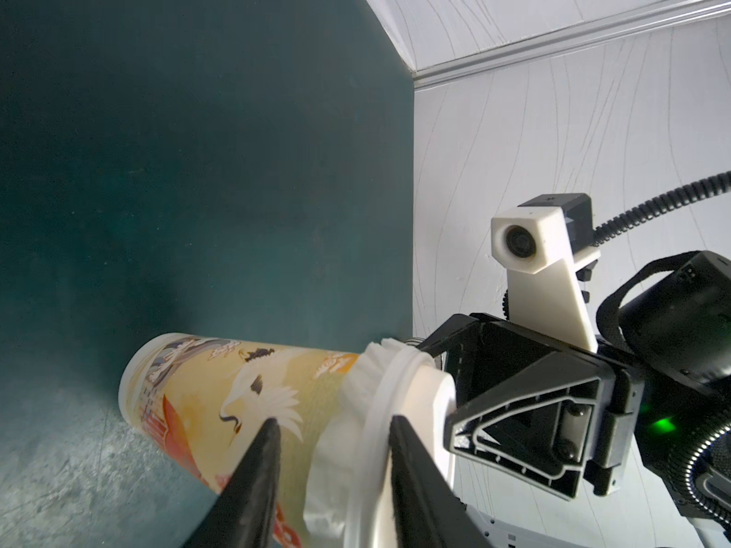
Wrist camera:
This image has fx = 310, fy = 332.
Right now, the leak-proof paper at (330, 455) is 0.5 centimetres from the gripper tips.
